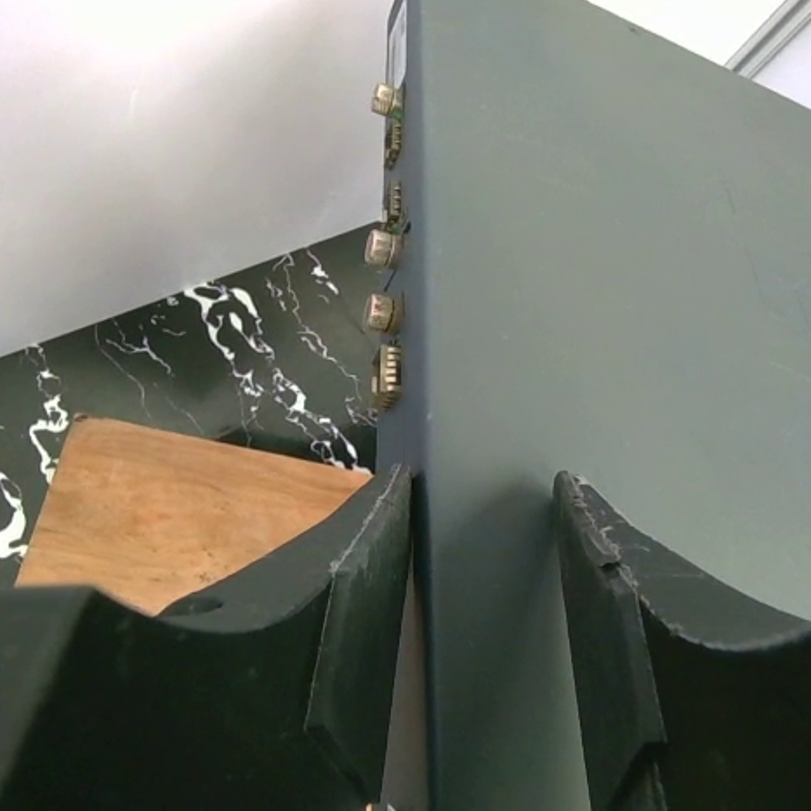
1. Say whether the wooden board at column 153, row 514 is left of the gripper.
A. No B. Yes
B
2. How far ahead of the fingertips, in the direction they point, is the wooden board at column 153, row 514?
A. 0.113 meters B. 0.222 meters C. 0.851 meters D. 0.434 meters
A
